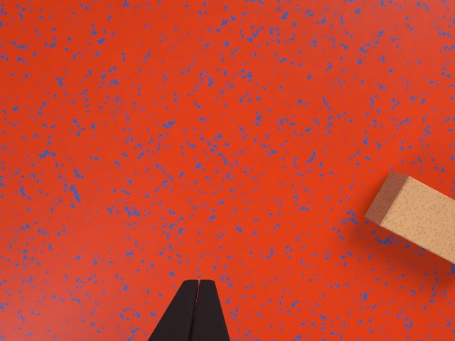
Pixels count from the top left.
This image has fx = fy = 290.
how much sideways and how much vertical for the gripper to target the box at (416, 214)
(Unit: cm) right by 12.5 centimeters / up by 1.8 centimeters
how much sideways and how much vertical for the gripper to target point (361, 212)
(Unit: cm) right by 10.2 centimeters / up by 1.4 centimeters
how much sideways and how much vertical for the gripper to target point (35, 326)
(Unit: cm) left by 11.6 centimeters / down by 6.4 centimeters
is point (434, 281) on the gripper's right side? yes
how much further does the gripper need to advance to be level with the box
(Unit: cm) approx. 4.4 centimeters
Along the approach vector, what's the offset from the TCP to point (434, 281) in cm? approx. 6.4 centimeters
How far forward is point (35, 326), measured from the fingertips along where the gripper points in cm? approx. 6.2 centimeters
